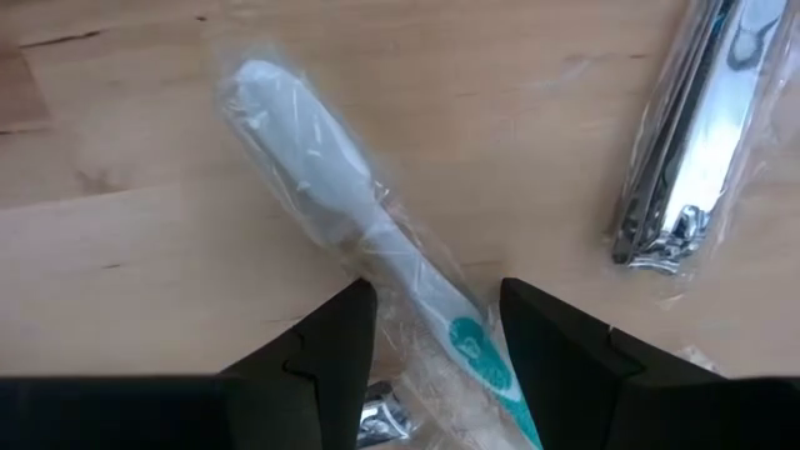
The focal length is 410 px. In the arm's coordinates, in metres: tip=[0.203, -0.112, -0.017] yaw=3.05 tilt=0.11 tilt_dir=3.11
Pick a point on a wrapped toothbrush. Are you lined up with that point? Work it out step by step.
Wrapped toothbrush: pixel (356, 238)
Spot straight below the gripper: (440, 299)
Offset right in the picture ≈ -0.021 m
Offset up in the picture ≈ 0.019 m
Picture right, in the arm's axes = (cos(yaw), sin(yaw)) = (cos(3.05), sin(3.05)) = (-0.996, 0.091)
Picture up, in the arm's axes = (-sin(yaw), cos(yaw)) = (-0.091, -0.996)
Move = offset right · picture right + offset up · picture up = -0.021 · (-0.996, 0.091) + 0.019 · (-0.091, -0.996) = (0.019, -0.021) m
Goal = tip + move = (0.203, -0.112) + (0.019, -0.021) = (0.222, -0.133) m
Length of the move = √(0.019² + (-0.021)²) = 0.028 m
Lined up (within 0.02 m)? 0.028 ≥ 0.02, so no
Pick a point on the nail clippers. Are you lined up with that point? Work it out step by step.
Nail clippers: pixel (700, 138)
Spot straight below the gripper: (440, 299)
Offset right in the picture ≈ 0.057 m
Offset up in the picture ≈ 0.042 m
Picture right, in the arm's axes = (cos(yaw), sin(yaw)) = (cos(3.05), sin(3.05)) = (-0.996, 0.091)
Picture up, in the arm's axes = (-sin(yaw), cos(yaw)) = (-0.091, -0.996)
Move = offset right · picture right + offset up · picture up = 0.057 · (-0.996, 0.091) + 0.042 · (-0.091, -0.996) = (-0.061, -0.037) m
Goal = tip + move = (0.203, -0.112) + (-0.061, -0.037) = (0.142, -0.149) m
Length of the move = √((-0.061)² + (-0.037)²) = 0.071 m
Lined up (within 0.02 m)? 0.071 ≥ 0.02, so no
